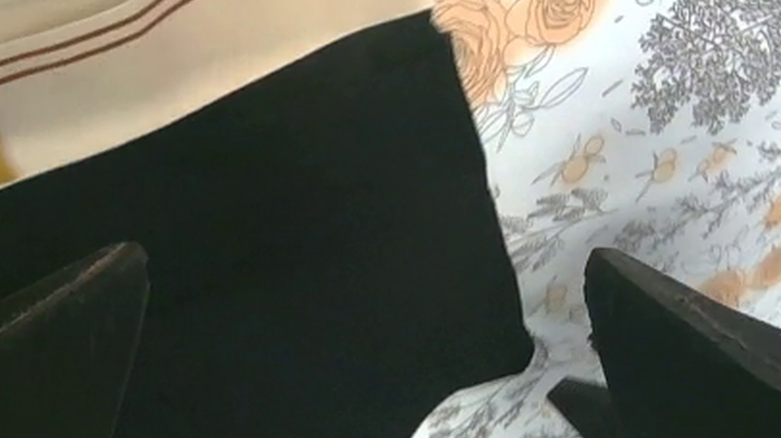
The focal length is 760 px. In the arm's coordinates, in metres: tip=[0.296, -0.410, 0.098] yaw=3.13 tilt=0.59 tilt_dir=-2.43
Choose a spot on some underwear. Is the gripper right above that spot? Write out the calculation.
Underwear: at (264, 129)
Where the gripper would land: (241, 118)
Error right in the image ≈ 0.006 m
Error up in the image ≈ -0.005 m
Image right, in the arm's axes = (cos(yaw), sin(yaw)) = (cos(3.13), sin(3.13)) = (-1.000, 0.012)
Image up, in the arm's axes = (-sin(yaw), cos(yaw)) = (-0.012, -1.000)
Move = error right × image right + error up × image up = 0.006 × (-1.000, 0.012) + (-0.005) × (-0.012, -1.000) = (-0.006, 0.005) m
Goal = tip + move = (0.296, -0.410) + (-0.006, 0.005) = (0.290, -0.405) m
Length of the move = √((-0.006)² + 0.005²) = 0.008 m
Lined up (within 0.02 m)? 0.008 < 0.02, so yes
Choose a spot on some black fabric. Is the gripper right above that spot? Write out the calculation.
Black fabric: at (312, 216)
Where the gripper would land: (241, 118)
Error right in the image ≈ 0.019 m
Error up in the image ≈ -0.037 m
Image right, in the arm's axes = (cos(yaw), sin(yaw)) = (cos(3.13), sin(3.13)) = (-1.000, 0.012)
Image up, in the arm's axes = (-sin(yaw), cos(yaw)) = (-0.012, -1.000)
Move = error right × image right + error up × image up = 0.019 × (-1.000, 0.012) + (-0.037) × (-0.012, -1.000) = (-0.019, 0.037) m
Goal = tip + move = (0.296, -0.410) + (-0.019, 0.037) = (0.277, -0.373) m
Length of the move = √((-0.019)² + 0.037²) = 0.042 m
Lined up (within 0.02 m)? 0.042 ≥ 0.02, so no
